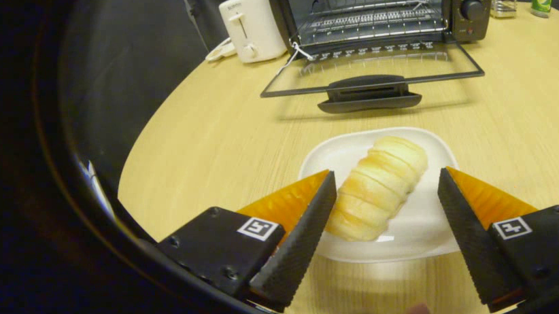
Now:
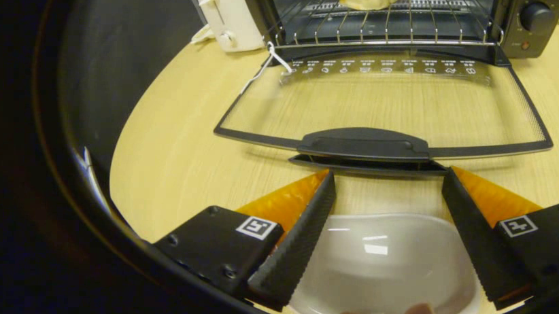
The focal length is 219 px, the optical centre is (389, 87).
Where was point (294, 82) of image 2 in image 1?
[311, 73]
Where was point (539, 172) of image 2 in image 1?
[492, 104]
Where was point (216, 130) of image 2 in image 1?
[262, 95]
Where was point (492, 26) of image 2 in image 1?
[443, 21]
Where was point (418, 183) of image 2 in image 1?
[405, 114]
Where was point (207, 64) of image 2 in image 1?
[224, 77]
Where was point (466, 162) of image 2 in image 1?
[435, 100]
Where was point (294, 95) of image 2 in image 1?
[312, 79]
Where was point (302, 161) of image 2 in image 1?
[328, 103]
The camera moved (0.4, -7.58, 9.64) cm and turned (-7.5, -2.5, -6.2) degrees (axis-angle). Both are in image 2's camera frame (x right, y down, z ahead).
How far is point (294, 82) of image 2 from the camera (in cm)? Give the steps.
Match in image 1: (311, 73)
Lens distortion: too large to triangulate
Estimated depth: about 23.3 cm
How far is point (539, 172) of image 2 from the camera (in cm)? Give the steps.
Match in image 1: (492, 104)
Lens distortion: too large to triangulate
Estimated depth: about 13.6 cm
